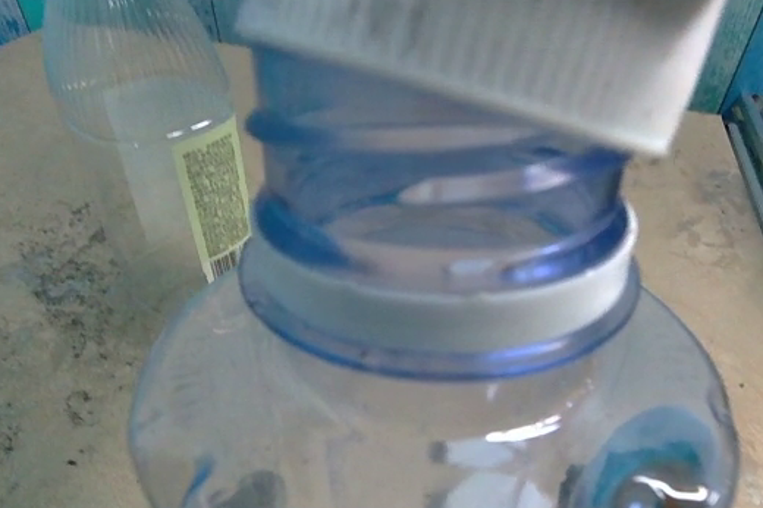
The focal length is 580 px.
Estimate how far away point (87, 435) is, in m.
0.26
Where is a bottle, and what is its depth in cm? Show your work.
Position in the image: (138, 81)
Edge pixels: (74, 131), (227, 80)
Size in the image = sqrt((227 - 74)**2 + (131 - 80)**2) = 161 px
Real size ~ 6.1 cm
Depth = focal length * real size / size in the image = 580 * 6.1 / 161 = 22.0 cm
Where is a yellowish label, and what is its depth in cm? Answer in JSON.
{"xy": [209, 162], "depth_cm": 23.6}
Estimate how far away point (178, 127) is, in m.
0.22
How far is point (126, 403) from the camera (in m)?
0.27
